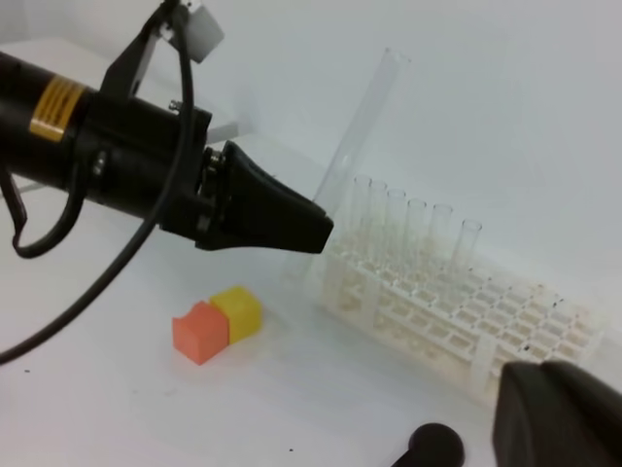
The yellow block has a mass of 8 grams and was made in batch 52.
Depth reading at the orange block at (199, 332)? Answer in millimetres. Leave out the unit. 521
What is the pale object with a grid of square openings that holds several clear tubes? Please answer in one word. Rack
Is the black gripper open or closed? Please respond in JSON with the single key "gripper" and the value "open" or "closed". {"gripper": "open"}
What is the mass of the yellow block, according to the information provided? The yellow block has a mass of 8 grams.
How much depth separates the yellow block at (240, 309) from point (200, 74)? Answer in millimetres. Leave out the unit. 502
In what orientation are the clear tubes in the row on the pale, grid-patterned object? Standing upright.
